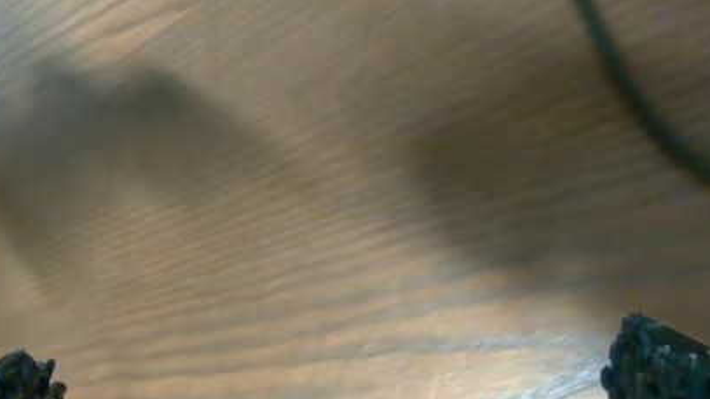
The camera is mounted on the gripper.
Operator: Range to pixel <150, 375>?
[A] 93.7cm [B] 47.2cm [C] 11.9cm [D] 23.7cm
Robot: D
Operator: Tell me how far into the scene pixel <695, 256> sits, measured from the camera.
[A] 10.8cm [B] 15.4cm
Robot: B
Operator: Estimate the distance from the camera to pixel <334, 239>.
[A] 20.5cm [B] 30.0cm [C] 14.0cm [D] 9.6cm
Robot: A
Operator: Relative to pixel <665, 164>, how far back does pixel <150, 398> sit?
[A] 15.7cm [B] 32.8cm [C] 7.5cm [D] 68.4cm
Robot: C
Operator: Range to pixel <599, 86>?
[A] 55.0cm [B] 98.9cm [C] 30.7cm [D] 17.1cm
Robot: D
Operator: the depth at pixel <70, 91>?
[A] 59.5cm [B] 29.3cm [C] 41.8cm
Robot: B
Operator: Pixel <334, 239> and pixel <150, 375>: distance?
[A] 4.9cm [B] 10.6cm [C] 7.2cm [D] 3.3cm
Robot: B
